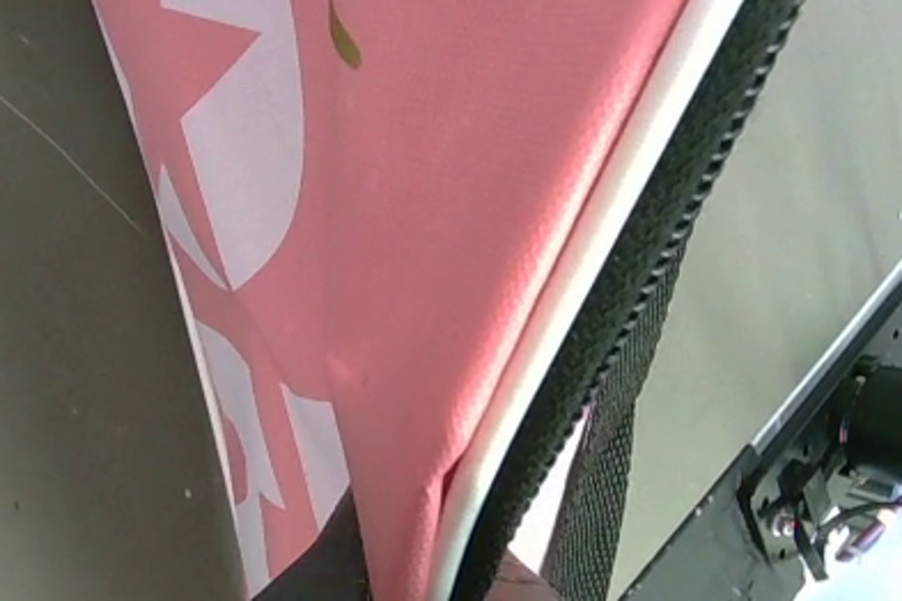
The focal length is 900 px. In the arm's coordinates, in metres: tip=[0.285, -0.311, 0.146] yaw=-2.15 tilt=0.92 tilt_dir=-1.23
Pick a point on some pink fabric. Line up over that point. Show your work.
Pink fabric: pixel (366, 216)
Where the gripper would land: (135, 380)
Error right in the image ≈ -0.030 m (measured parallel to the ground, though from here the point appears right of the landing spot)
Error up in the image ≈ 0.046 m
Image right, in the arm's axes = (cos(yaw), sin(yaw)) = (cos(-2.15), sin(-2.15)) = (-0.547, -0.837)
Image up, in the arm's axes = (-sin(yaw), cos(yaw)) = (0.837, -0.547)
Move = error right × image right + error up × image up = -0.030 × (-0.547, -0.837) + 0.046 × (0.837, -0.547) = (0.055, 0.000) m
Target = tip + move = (0.285, -0.311) + (0.055, 0.000) = (0.340, -0.311) m
Length of the move = √(0.055² + 0.000²) = 0.055 m
Lined up before moving (within 0.02 m)? 0.055 ≥ 0.02, so no
